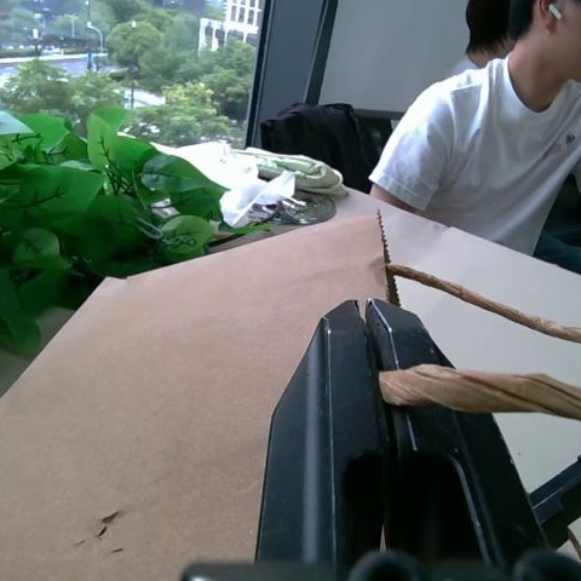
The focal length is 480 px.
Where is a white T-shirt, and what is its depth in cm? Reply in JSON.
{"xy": [479, 162], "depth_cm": 83.8}
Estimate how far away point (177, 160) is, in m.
0.428
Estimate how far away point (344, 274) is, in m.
0.143
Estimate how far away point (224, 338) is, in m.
0.149
